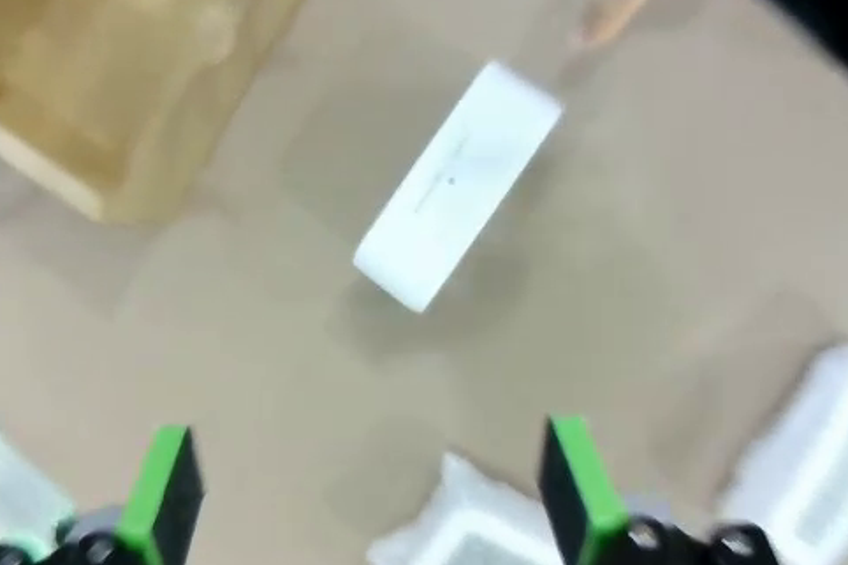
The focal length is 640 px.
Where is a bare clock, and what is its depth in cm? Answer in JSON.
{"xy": [458, 185], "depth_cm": 32.3}
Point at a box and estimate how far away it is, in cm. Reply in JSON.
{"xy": [115, 13], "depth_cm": 42.3}
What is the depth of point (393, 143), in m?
0.40
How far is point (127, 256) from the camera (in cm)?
43.1
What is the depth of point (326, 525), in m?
0.42
